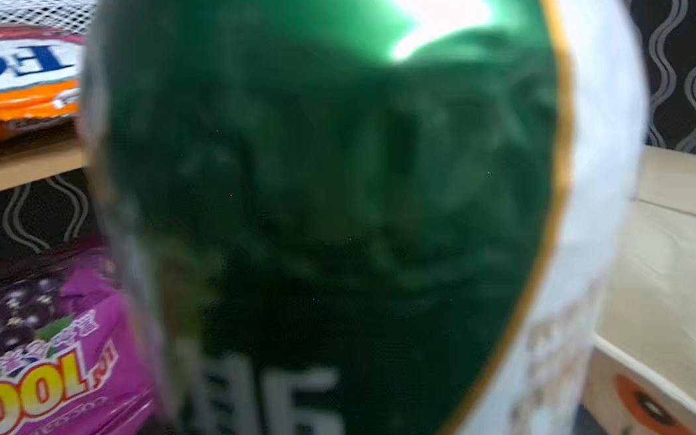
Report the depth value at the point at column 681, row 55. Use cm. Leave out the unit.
45.8
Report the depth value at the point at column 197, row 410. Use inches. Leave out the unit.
2.2
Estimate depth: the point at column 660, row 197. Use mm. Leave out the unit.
246
